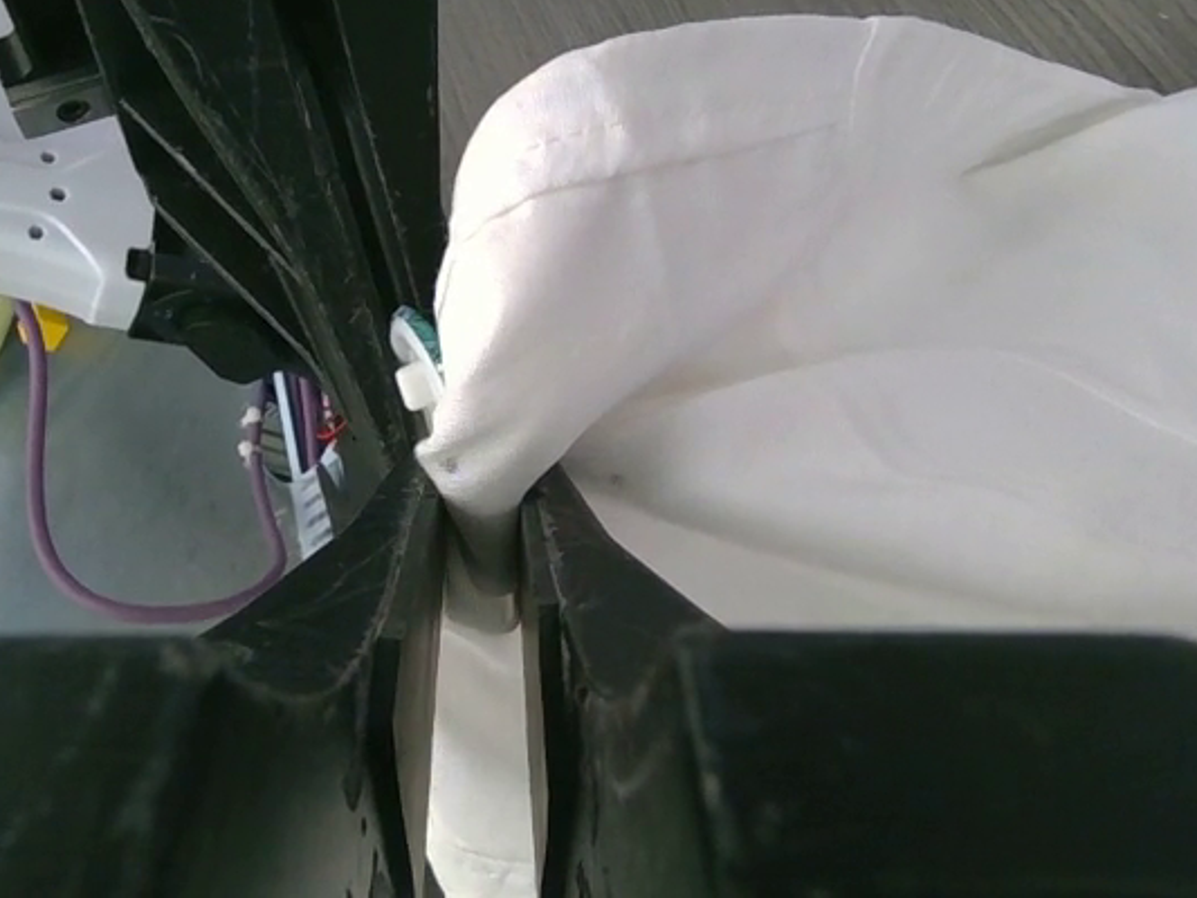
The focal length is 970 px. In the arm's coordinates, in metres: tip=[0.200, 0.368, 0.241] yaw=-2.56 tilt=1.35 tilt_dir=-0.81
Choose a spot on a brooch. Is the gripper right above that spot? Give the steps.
Brooch: at (412, 355)
Spot straight below the gripper: (918, 635)
Gap right in the picture: about -0.003 m
Gap up in the picture: about 0.015 m
Picture right, in the arm's axes = (cos(yaw), sin(yaw)) = (cos(-2.56), sin(-2.56)) = (-0.836, -0.549)
Picture up, in the arm's axes = (-sin(yaw), cos(yaw)) = (0.549, -0.836)
Move = gap right * picture right + gap up * picture up = -0.003 * (-0.836, -0.549) + 0.015 * (0.549, -0.836) = (0.011, -0.011) m
New position = tip + move = (0.200, 0.368) + (0.011, -0.011) = (0.211, 0.357) m
Length of the move = sqrt(0.011^2 + (-0.011)^2) = 0.016 m
Lined up (within 0.02 m)? 0.016 < 0.02, so yes
